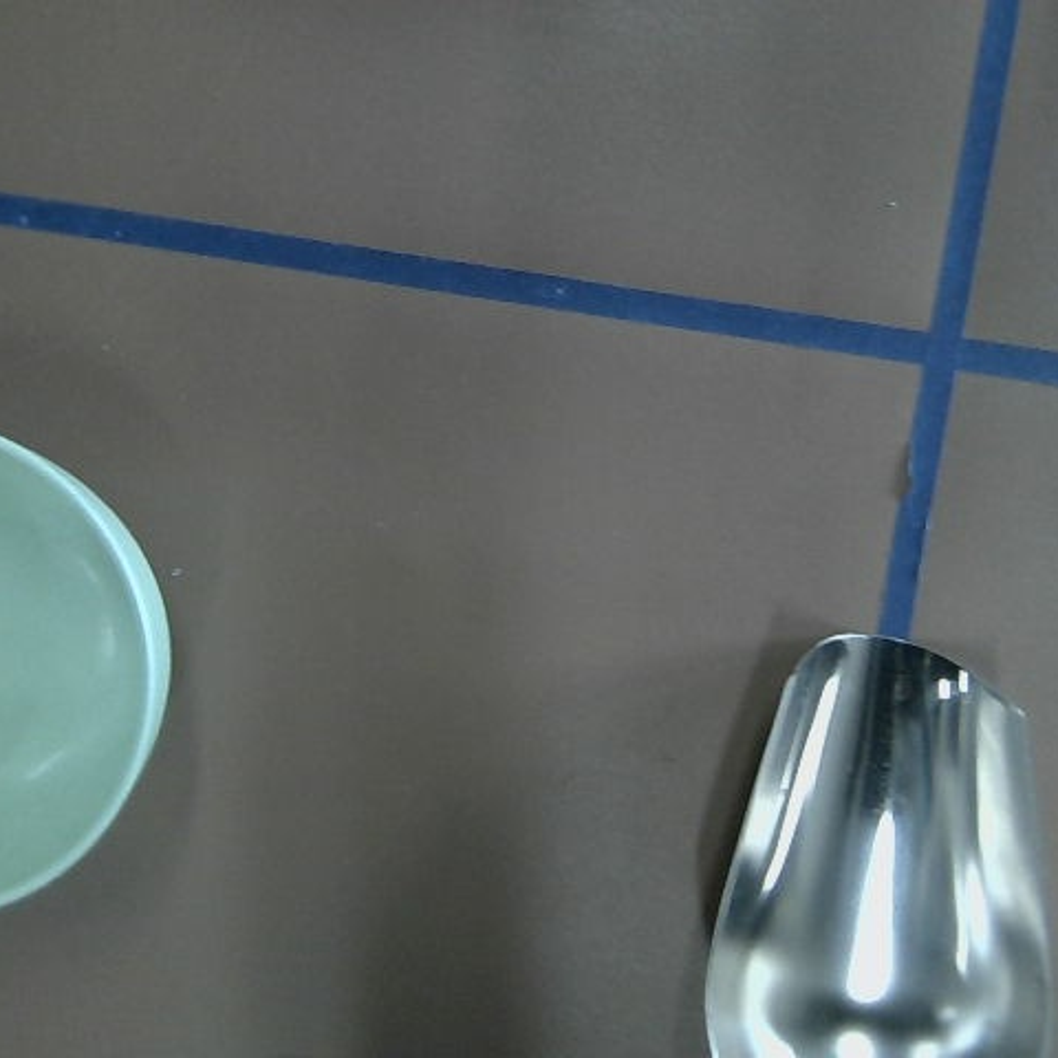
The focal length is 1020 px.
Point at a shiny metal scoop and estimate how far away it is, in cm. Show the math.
Location: (882, 924)
Edge pixels: (737, 846), (1037, 846)
Size in the image = 1037 - 737 = 300 px
Real size: about 8.9 cm
Depth = focal length * real size / size in the image = 1020 * 8.9 / 300 = 30.3 cm
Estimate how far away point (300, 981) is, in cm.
32.4
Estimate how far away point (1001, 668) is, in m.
0.31
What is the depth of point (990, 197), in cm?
30.6
